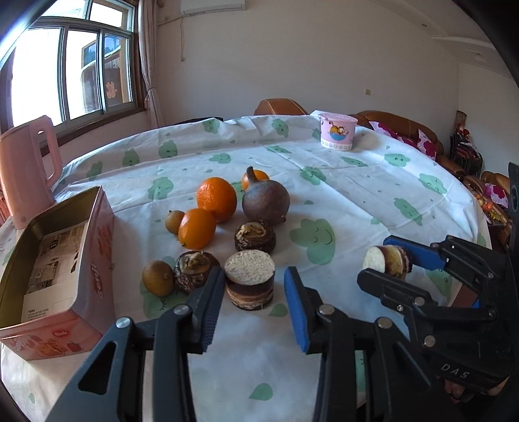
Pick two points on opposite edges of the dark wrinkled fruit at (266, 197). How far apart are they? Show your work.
Actual span ≈ 4.4 cm
Edges: (245, 192), (289, 203)
Span in the image = sqrt((289 - 245)^2 + (203 - 192)^2) = 45 px
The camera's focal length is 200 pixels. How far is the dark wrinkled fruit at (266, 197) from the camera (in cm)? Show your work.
Depth = focal length * actual span / span in the image = 200 * 4.4 / 45 = 19.6 cm
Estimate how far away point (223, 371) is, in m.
0.093
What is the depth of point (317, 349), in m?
0.064
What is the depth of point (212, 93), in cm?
204.5
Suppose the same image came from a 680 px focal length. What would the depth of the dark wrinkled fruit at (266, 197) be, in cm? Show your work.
Depth = focal length * actual span / span in the image = 680 * 4.4 / 45 = 66.5 cm
